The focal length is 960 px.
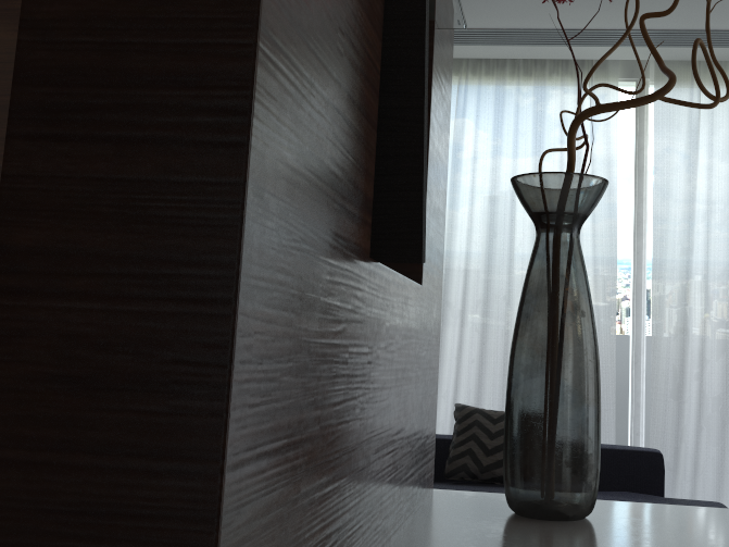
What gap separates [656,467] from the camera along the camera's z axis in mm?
4435

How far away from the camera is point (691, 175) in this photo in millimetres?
5031

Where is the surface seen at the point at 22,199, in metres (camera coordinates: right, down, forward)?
(-0.14, -0.03, 0.42)

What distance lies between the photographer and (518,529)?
89 centimetres

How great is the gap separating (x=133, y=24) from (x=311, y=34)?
0.10 metres

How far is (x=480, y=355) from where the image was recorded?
525 centimetres

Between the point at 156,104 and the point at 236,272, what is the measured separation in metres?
0.08

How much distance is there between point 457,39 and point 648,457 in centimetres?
231

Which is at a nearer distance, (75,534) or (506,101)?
(75,534)

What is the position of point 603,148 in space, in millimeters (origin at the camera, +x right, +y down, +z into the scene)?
(1335, -696, 5249)

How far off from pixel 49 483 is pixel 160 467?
5cm

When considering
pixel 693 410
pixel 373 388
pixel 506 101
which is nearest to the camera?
pixel 373 388

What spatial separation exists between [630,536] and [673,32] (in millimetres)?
4237

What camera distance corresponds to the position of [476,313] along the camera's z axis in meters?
5.33

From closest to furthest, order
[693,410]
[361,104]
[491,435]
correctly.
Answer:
1. [361,104]
2. [491,435]
3. [693,410]

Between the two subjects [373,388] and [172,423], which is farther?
[373,388]

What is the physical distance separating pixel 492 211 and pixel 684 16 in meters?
1.48

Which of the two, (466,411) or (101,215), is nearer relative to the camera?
(101,215)

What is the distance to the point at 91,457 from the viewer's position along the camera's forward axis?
15.8 inches

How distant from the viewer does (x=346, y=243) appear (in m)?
0.59

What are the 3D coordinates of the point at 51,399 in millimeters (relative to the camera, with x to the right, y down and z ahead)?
(-127, 51, 406)

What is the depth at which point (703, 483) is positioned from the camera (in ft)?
16.4

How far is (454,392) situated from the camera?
5.28m
